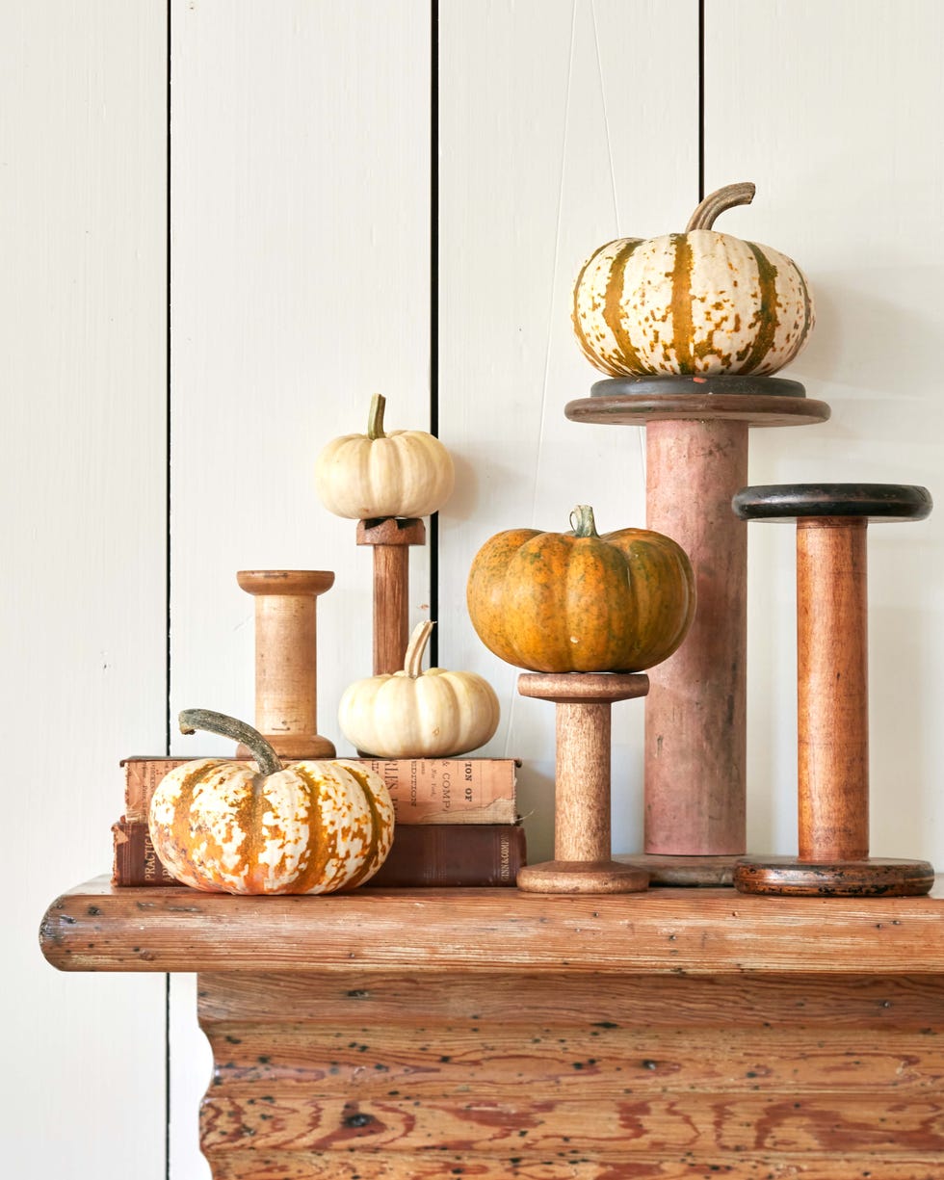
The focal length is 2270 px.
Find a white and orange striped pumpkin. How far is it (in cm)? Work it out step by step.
Location: (693, 301)
Endpoints: (575, 308), (811, 297)
Apparent span = √((811 − 575)² + (308 − 297)²) = 236 px
Physical span ≈ 11.8 cm
Distance from the camera = focal length × physical span / apparent span = 2270 × 11.8 / 236 = 113.5 cm
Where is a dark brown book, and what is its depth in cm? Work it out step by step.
Location: (395, 872)
Endpoints: (116, 858), (523, 854)
Apparent span = √((523 − 116)² + (858 − 854)²) = 407 px
Physical span ≈ 20.1 cm
Distance from the camera = focal length × physical span / apparent span = 2270 × 20.1 / 407 = 112.1 cm
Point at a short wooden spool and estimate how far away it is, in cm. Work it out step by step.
Location: (832, 690)
Endpoints: (832, 484), (832, 895)
Apparent span = 895 − 484 = 411 px
Physical span ≈ 19.9 cm
Distance from the camera = focal length × physical span / apparent span = 2270 × 19.9 / 411 = 109.9 cm
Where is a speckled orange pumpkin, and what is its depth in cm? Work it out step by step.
Location: (269, 820)
Endpoints: (151, 806), (392, 834)
Apparent span = √((392 − 151)² + (834 − 806)²) = 243 px
Physical span ≈ 11.4 cm
Distance from the camera = focal length × physical span / apparent span = 2270 × 11.4 / 243 = 106.5 cm
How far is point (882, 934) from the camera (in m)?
1.053
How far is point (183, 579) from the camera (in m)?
1.239
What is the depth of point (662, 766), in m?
1.163
